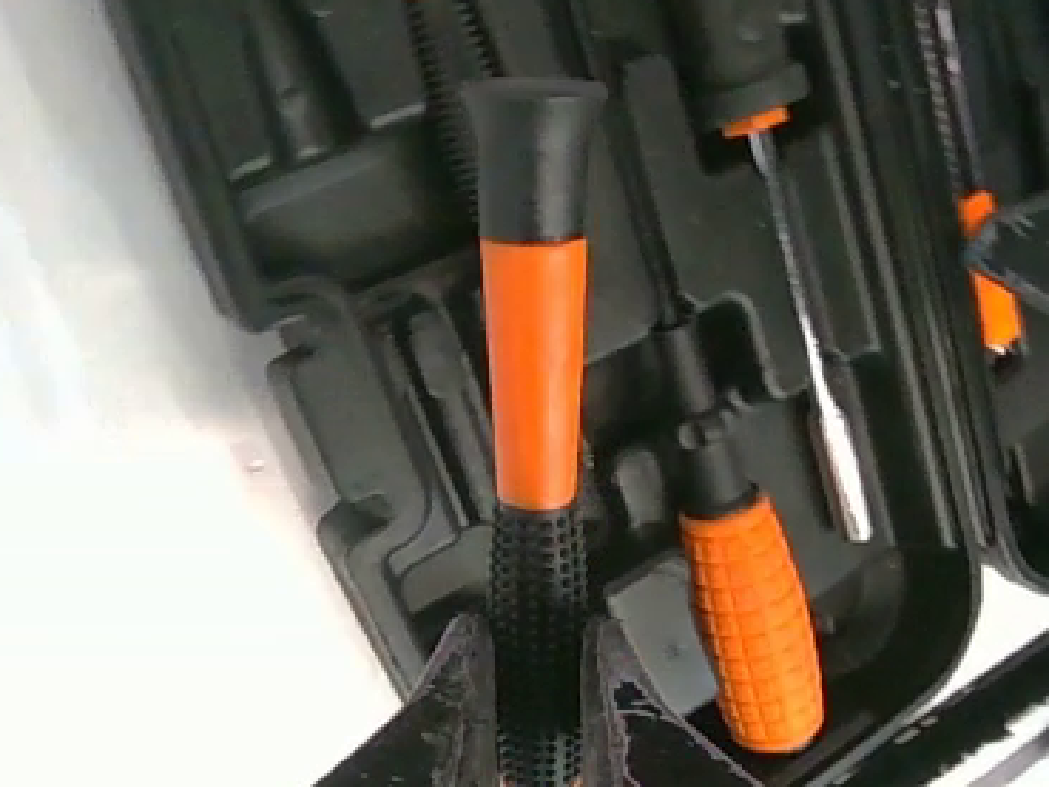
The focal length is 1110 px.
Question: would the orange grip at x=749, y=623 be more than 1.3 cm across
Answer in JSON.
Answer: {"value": true}

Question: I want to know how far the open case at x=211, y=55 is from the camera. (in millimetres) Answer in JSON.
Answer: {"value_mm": 175}

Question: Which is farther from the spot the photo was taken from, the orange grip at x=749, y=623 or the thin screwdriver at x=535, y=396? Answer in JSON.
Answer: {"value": "orange grip"}

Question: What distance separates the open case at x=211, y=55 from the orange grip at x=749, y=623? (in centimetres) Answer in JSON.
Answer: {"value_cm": 15.9}

